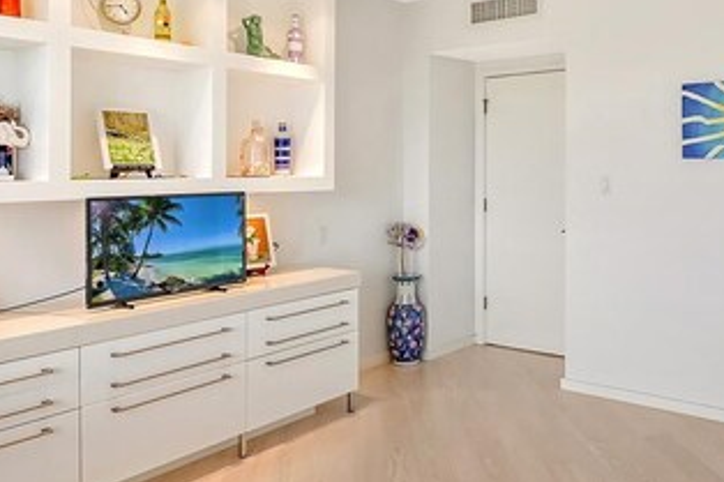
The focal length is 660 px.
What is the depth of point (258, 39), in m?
3.613
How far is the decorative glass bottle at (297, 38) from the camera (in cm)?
383.4
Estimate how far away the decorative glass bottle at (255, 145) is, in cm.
373.2
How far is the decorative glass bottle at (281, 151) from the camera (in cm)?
389.8
